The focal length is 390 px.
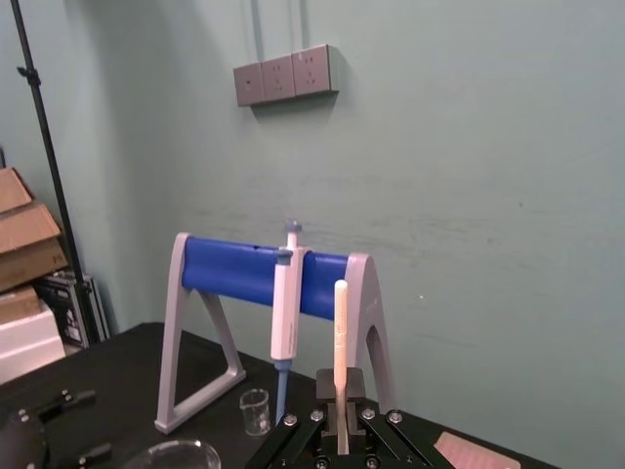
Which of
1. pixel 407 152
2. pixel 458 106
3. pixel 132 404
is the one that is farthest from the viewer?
pixel 407 152

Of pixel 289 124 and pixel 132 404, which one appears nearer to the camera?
pixel 132 404

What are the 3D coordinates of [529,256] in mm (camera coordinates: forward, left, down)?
(664, -371, 28)

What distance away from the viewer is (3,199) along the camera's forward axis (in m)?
1.526

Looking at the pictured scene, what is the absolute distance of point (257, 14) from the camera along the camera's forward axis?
0.862m

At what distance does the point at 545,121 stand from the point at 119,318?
1669mm

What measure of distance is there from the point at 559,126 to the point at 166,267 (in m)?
1.187

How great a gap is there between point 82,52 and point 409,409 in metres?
1.513

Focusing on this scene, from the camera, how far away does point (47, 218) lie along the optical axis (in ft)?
5.294

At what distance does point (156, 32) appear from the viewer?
1.068 m

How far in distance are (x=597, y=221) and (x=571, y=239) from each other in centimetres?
4.5

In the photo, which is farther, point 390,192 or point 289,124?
point 289,124

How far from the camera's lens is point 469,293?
74.0cm

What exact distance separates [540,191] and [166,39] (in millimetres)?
1006

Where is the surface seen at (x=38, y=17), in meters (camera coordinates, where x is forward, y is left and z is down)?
(1.413, 1.027, -0.827)

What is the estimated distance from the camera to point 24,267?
1591mm

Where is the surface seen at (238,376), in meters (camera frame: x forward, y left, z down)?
(0.653, 0.132, 0.231)

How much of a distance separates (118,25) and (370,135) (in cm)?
91.8

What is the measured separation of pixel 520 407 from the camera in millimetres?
737

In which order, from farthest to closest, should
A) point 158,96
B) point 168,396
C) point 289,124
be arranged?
point 158,96 > point 289,124 > point 168,396

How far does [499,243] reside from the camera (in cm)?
68.7

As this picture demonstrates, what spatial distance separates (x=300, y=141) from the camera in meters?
0.880

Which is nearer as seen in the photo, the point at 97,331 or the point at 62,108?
the point at 97,331
